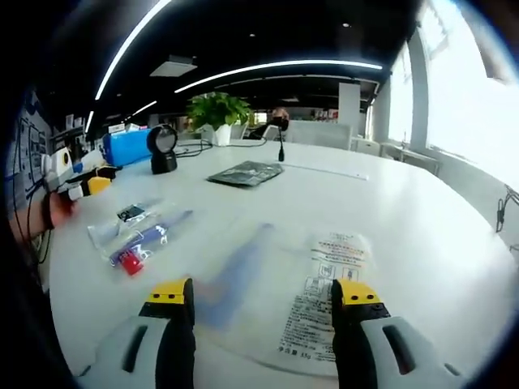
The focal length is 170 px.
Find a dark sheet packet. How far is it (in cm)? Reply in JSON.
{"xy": [245, 173], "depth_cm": 37.3}
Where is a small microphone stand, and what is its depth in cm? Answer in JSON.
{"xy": [281, 150], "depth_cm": 49.3}
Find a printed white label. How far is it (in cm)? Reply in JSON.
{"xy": [324, 300], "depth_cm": 10.8}
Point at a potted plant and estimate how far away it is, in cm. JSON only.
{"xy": [217, 117], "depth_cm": 79.3}
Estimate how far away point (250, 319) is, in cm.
9.4
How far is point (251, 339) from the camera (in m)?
0.080
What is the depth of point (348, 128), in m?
0.969
